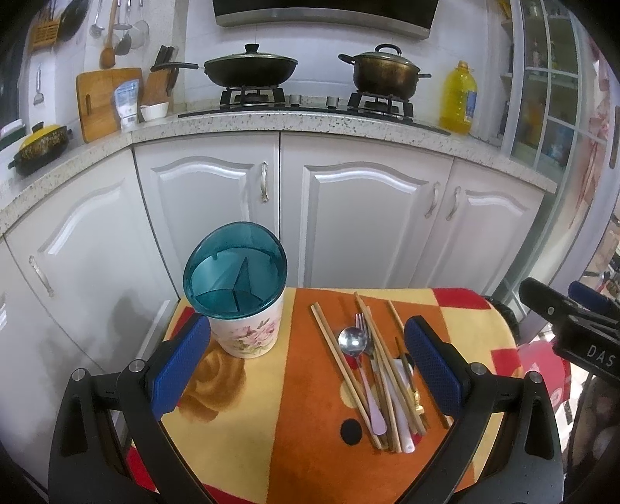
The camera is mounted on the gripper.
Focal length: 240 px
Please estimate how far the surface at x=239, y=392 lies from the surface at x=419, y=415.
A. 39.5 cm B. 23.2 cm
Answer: B. 23.2 cm
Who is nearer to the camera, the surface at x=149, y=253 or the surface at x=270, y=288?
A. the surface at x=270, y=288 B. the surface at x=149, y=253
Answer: A. the surface at x=270, y=288
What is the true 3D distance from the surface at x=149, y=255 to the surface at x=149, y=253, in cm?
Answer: 0.9 cm
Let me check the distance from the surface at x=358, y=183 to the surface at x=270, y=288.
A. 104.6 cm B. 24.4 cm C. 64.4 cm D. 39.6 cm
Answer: D. 39.6 cm
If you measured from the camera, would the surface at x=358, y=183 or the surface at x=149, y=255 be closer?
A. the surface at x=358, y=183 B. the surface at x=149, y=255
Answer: A. the surface at x=358, y=183
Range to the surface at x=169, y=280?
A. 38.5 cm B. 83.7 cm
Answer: B. 83.7 cm
